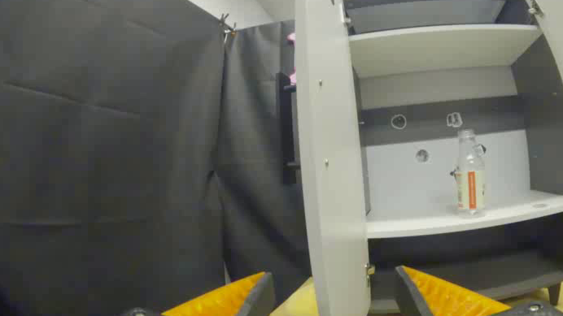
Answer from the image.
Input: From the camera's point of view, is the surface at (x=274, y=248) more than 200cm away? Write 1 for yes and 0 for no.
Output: 0
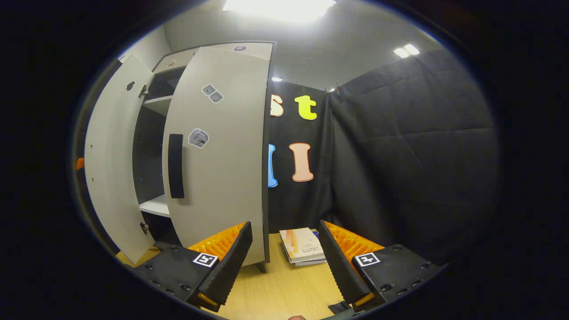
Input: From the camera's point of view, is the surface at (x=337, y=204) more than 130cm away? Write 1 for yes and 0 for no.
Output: 0
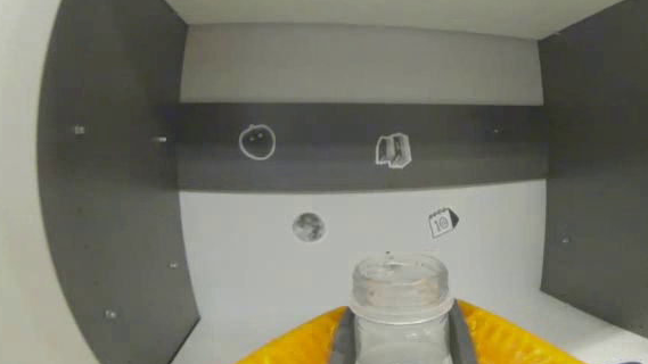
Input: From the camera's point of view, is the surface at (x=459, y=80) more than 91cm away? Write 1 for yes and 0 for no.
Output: 0
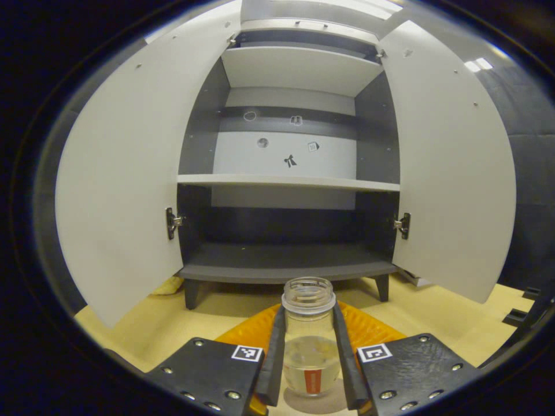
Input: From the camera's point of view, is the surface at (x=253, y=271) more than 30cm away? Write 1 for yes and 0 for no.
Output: 1
